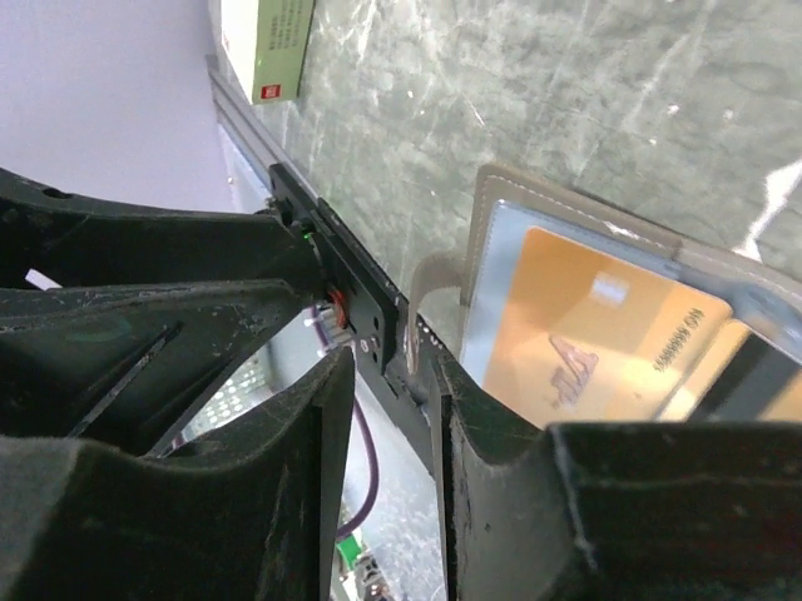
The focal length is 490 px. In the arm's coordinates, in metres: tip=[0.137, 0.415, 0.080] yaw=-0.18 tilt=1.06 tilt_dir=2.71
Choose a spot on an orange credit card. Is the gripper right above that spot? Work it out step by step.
Orange credit card: pixel (603, 334)
Going straight down, the gripper lands at: (535, 298)
Offset right in the picture ~ 0.027 m
Offset up in the picture ~ 0.003 m
Picture right, in the arm's axes = (cos(yaw), sin(yaw)) = (cos(-0.18), sin(-0.18)) = (0.984, -0.179)
Picture up, in the arm's axes = (-sin(yaw), cos(yaw)) = (0.179, 0.984)
Move = offset right * picture right + offset up * picture up = 0.027 * (0.984, -0.179) + 0.003 * (0.179, 0.984) = (0.027, -0.002) m
Goal = tip + move = (0.137, 0.415) + (0.027, -0.002) = (0.164, 0.413) m
Distance to move = sqrt(0.027**2 + (-0.002)**2) = 0.027 m
Lined up (within 0.02 m)? 0.027 >= 0.02, so no
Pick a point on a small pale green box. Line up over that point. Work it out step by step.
Small pale green box: pixel (266, 31)
Going straight down, the gripper lands at: (535, 298)
Offset right in the picture ~ -0.209 m
Offset up in the picture ~ 0.053 m
Picture right, in the arm's axes = (cos(yaw), sin(yaw)) = (cos(-0.18), sin(-0.18)) = (0.984, -0.179)
Picture up, in the arm's axes = (-sin(yaw), cos(yaw)) = (0.179, 0.984)
Move = offset right * picture right + offset up * picture up = -0.209 * (0.984, -0.179) + 0.053 * (0.179, 0.984) = (-0.196, 0.090) m
Goal = tip + move = (0.137, 0.415) + (-0.196, 0.090) = (-0.059, 0.505) m
Distance to move = sqrt((-0.196)**2 + 0.090**2) = 0.216 m
Already lined up (within 0.02 m)? 0.216 >= 0.02, so no
